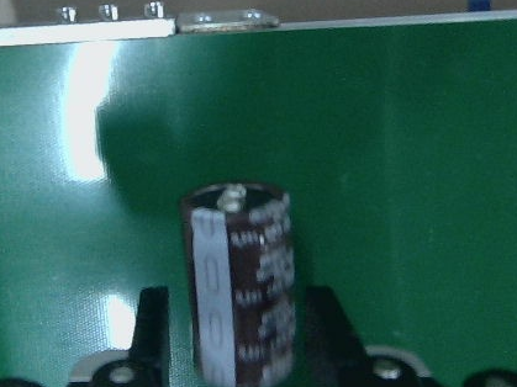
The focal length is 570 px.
fingertip-to-capacitor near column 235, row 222 distance:
3.0 cm
